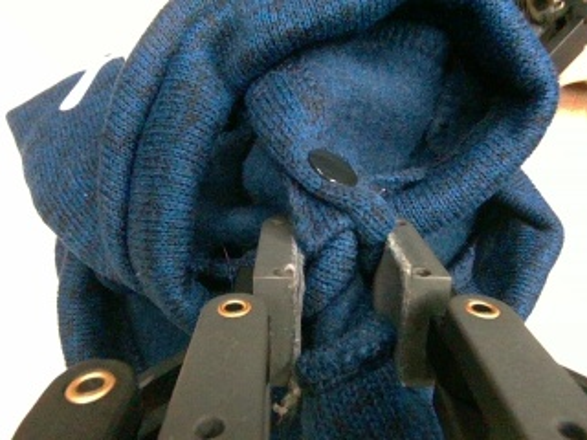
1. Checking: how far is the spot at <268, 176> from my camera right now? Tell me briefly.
9.8 centimeters.
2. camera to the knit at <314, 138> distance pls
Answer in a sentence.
The camera is 9.3 centimeters from the knit at <314, 138>.
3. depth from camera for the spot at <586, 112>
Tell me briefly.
Close to 33.0 centimeters.
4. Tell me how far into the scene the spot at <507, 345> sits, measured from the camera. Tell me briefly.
6.0 centimeters, roughly.
